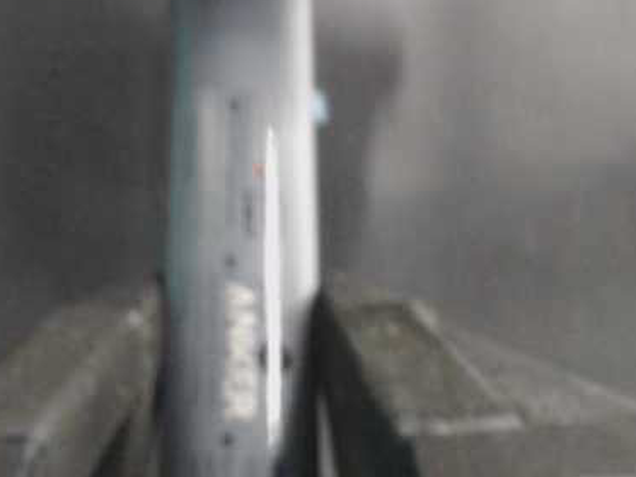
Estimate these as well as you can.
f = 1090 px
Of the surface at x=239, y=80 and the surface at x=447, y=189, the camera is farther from the surface at x=447, y=189.
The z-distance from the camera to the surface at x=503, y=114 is 21.7 centimeters.
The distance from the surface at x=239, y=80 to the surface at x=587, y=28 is 9.6 centimeters.
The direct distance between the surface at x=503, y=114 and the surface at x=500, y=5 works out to 2.2 centimeters.
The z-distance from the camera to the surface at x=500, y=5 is 22.0 centimeters.
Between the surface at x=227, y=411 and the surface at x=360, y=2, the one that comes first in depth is the surface at x=227, y=411.
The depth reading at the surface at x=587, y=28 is 22.2 centimeters.
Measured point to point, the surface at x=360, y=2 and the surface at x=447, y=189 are 4.1 centimeters apart.
